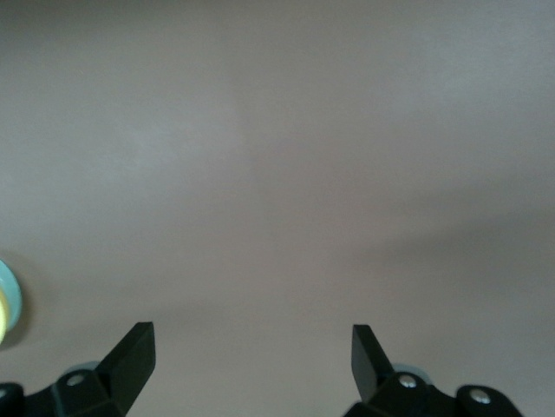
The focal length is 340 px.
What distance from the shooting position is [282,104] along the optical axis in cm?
51.3

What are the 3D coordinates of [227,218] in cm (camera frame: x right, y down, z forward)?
(-8.5, 1.4, 54.7)

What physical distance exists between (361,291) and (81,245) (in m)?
0.48

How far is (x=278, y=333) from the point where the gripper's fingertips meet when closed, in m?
0.44

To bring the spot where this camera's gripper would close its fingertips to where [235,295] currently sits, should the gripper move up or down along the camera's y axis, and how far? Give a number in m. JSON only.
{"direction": "down", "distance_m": 0.086}

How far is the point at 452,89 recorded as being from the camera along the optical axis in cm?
49.1

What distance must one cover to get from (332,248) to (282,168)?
153mm

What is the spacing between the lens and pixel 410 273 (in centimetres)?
54.0

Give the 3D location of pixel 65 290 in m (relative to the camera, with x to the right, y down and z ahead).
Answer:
(-0.380, 0.143, 0.590)

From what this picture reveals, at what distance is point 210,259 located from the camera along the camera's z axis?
0.56 metres

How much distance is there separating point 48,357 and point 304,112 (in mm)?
635

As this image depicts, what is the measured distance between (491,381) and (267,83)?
0.61 metres

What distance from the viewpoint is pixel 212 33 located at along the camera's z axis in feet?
1.65

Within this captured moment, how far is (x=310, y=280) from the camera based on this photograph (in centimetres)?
55.4

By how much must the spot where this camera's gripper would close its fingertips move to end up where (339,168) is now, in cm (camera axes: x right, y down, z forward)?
(10.4, -12.3, 35.8)

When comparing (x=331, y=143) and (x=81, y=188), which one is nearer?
(x=331, y=143)

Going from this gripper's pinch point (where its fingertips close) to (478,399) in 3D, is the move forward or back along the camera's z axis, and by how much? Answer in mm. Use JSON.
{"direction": "back", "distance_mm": 70}

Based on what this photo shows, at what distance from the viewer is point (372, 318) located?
1.826 feet

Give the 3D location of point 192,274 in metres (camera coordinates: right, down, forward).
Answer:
(-0.148, 0.110, 0.568)

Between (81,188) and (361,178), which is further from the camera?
(81,188)

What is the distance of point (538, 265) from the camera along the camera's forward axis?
1.710 ft

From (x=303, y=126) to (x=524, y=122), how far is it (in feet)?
1.07

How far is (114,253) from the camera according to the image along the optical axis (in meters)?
0.57

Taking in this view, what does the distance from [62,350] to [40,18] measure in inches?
22.15
